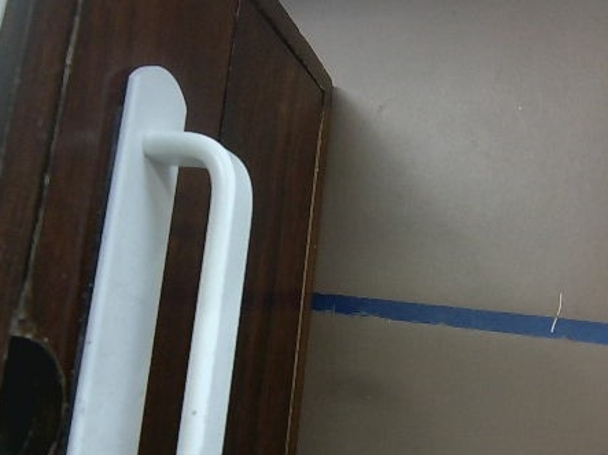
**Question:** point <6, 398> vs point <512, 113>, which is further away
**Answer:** The farther one is point <512, 113>.

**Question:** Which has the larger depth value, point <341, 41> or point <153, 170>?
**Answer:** Point <341, 41> lies farther out.

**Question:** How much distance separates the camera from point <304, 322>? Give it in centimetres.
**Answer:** Somewhere near 33.0 cm.

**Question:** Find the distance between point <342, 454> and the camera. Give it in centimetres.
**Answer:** It's roughly 31.6 cm from the lens.

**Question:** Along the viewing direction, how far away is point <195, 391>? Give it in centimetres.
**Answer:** Close to 17.0 cm.

